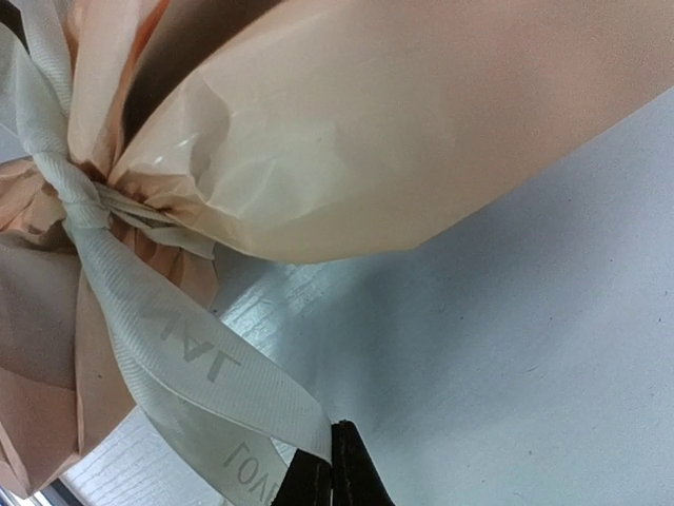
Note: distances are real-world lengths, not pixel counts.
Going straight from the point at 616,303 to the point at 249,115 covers 16.0 centimeters.
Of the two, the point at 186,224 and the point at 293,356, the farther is the point at 293,356.
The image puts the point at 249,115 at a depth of 6.2 centimeters.
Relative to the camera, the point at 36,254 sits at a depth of 6.3 centimeters.
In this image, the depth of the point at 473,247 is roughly 12.3 centimeters.
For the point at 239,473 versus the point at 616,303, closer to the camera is the point at 239,473.
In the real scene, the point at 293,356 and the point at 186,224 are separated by 7.2 centimeters, point to point.
